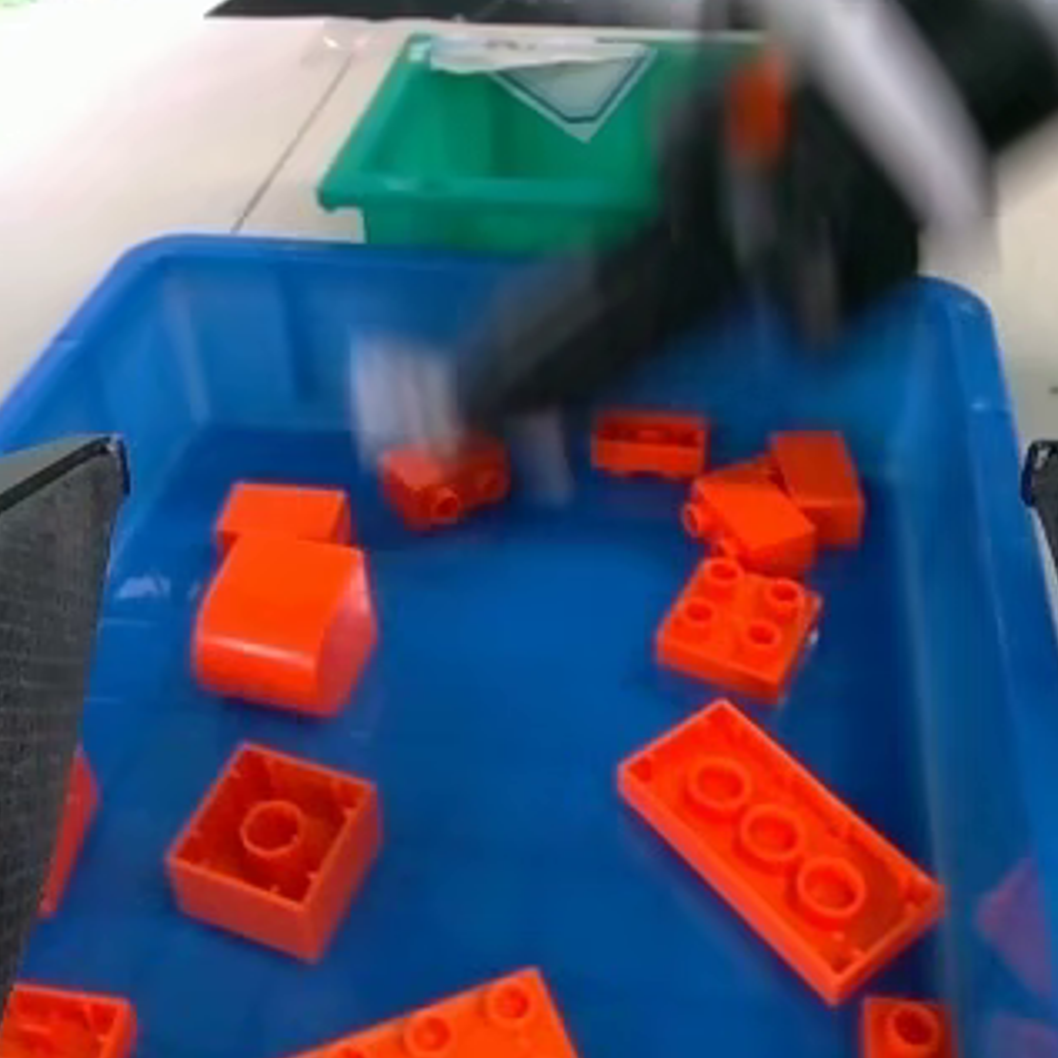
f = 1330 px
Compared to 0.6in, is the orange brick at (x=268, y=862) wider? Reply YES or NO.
YES.
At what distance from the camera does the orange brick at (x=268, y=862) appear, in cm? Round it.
The camera is 25cm from the orange brick at (x=268, y=862).
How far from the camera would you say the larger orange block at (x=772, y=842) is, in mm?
About 250mm.
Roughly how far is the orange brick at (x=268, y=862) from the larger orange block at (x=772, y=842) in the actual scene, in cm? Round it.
It comes to 10cm.
